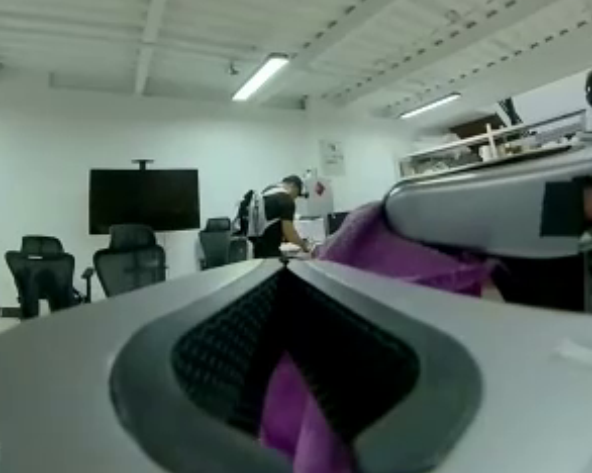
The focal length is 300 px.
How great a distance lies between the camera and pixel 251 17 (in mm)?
1736

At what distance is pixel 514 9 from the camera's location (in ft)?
6.040

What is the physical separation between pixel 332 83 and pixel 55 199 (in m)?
3.317

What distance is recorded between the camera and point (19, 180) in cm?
269.7

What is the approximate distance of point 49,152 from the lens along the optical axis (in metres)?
2.887

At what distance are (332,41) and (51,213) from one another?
345.6 centimetres

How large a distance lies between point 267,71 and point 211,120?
1.012m

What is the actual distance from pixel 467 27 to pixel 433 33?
0.360 m

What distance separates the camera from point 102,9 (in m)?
1.421

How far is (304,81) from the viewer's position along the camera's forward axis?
2606 mm

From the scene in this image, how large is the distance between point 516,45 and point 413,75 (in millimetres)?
1196

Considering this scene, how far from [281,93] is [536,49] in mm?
2851

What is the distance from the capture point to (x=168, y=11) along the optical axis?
155.7 cm

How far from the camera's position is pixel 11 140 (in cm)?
259.3

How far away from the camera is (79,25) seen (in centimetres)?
150.6

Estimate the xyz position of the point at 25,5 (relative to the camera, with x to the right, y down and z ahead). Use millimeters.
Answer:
(-1887, -1362, 1209)

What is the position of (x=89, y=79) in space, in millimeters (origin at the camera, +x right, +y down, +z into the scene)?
(-1852, -1237, 2114)

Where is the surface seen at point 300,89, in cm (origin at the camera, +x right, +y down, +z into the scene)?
(5.2, -139.5, 272.3)
